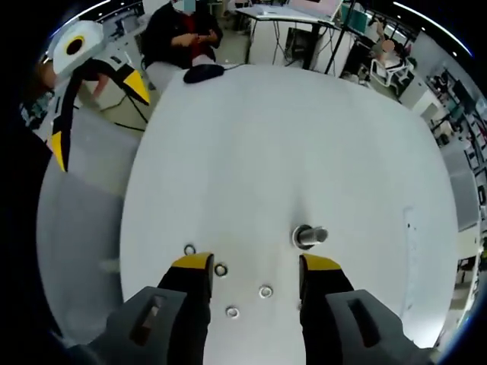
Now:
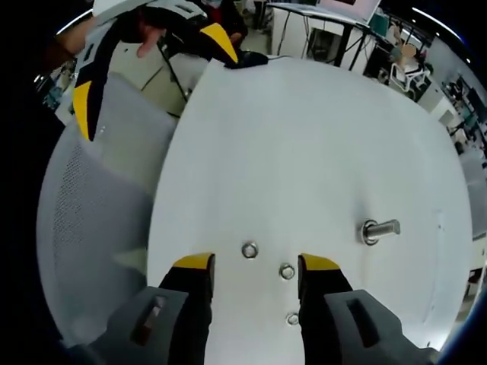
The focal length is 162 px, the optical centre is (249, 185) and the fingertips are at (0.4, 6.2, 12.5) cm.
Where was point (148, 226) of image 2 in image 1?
[120, 232]
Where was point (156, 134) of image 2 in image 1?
[122, 151]
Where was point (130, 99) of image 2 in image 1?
[95, 126]
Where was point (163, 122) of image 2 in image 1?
[126, 141]
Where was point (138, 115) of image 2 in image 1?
[106, 138]
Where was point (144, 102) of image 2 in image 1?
[107, 126]
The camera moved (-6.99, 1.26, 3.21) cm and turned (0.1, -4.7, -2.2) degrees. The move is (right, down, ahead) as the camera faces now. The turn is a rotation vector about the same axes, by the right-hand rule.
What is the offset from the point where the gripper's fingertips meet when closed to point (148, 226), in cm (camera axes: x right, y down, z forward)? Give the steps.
Match in image 1: (120, 232)
Lens distortion: too large to triangulate
Estimated depth ≈ 20.5 cm
Right of the camera ≈ -15.4 cm
Down from the camera ≈ 6.1 cm
From the fingertips = (right, down, depth) - fingertips = (-15.4, 6.1, 20.5) - (0.4, 6.2, 12.5) = (-15.8, -0.1, 8.0) cm
Between the fingers? no
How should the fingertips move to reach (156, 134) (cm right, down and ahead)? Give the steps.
Match in image 1: (122, 151)
Lens distortion: too large to triangulate
Estimated depth ≈ 22.8 cm
Right of the camera ≈ -15.5 cm
Down from the camera ≈ -8.7 cm
From the fingertips = (right, down, depth) - fingertips = (-15.5, -8.7, 22.8) - (0.4, 6.2, 12.5) = (-15.9, -14.9, 10.3) cm
Between the fingers? no
